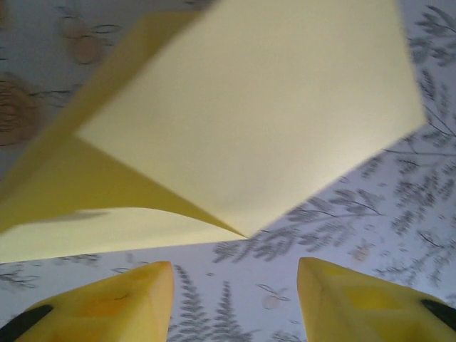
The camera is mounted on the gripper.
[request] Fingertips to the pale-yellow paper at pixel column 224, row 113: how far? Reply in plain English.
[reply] The gap between the jaw tips and the pale-yellow paper at pixel column 224, row 113 is about 2 inches.
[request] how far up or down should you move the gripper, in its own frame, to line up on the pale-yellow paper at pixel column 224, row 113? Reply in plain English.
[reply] The up/down offset of the pale-yellow paper at pixel column 224, row 113 from the tool axis, in the gripper's frame, is 2 inches up.
